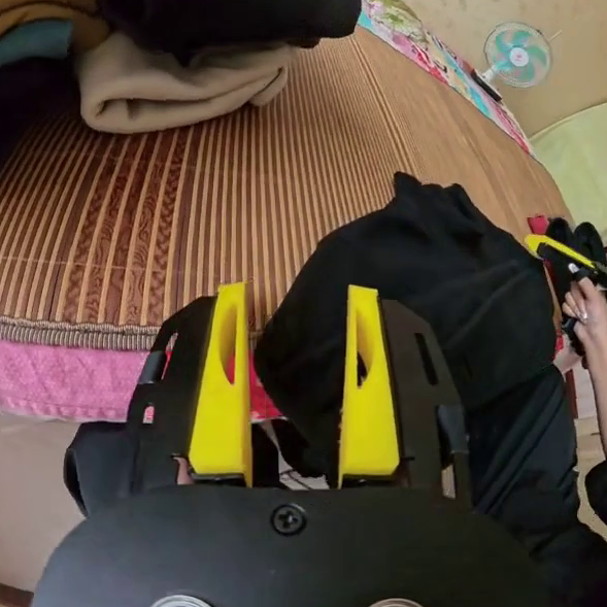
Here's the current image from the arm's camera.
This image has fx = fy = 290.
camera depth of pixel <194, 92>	9.5 in
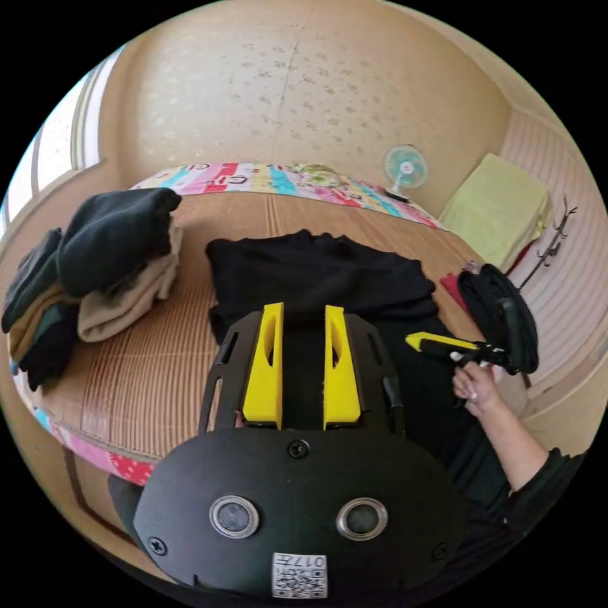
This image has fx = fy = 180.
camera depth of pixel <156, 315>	11.2 in
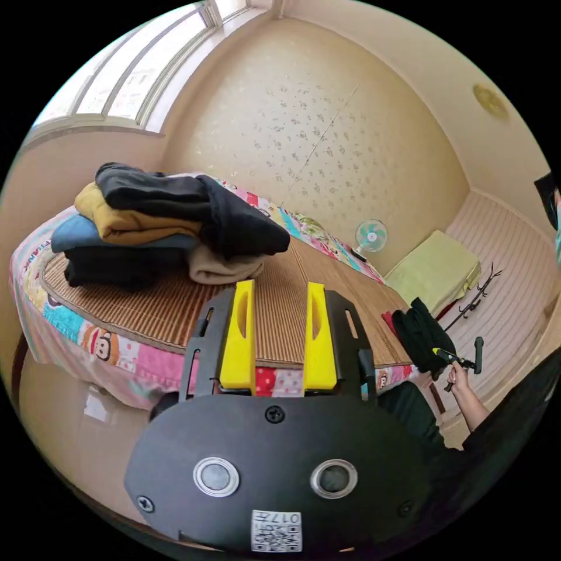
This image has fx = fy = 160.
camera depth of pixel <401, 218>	83.1 in
